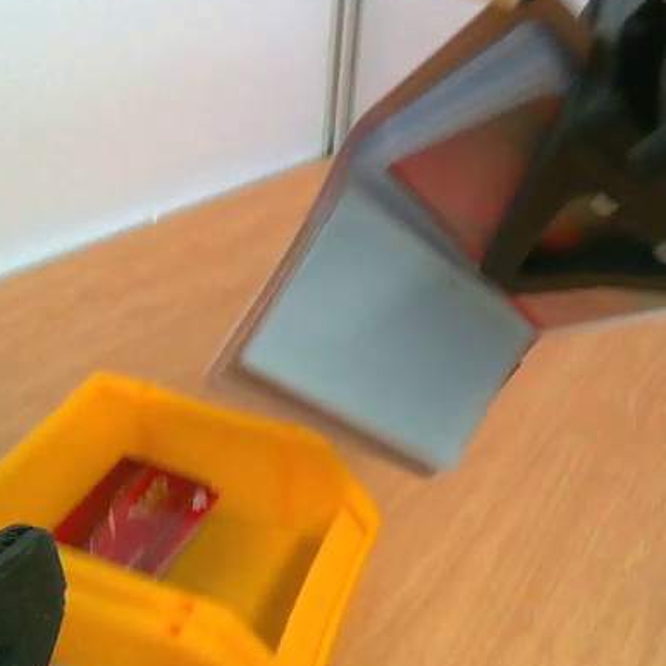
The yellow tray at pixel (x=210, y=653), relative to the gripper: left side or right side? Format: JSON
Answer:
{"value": "left"}
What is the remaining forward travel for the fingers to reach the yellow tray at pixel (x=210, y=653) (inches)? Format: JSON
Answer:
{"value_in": 4.3}
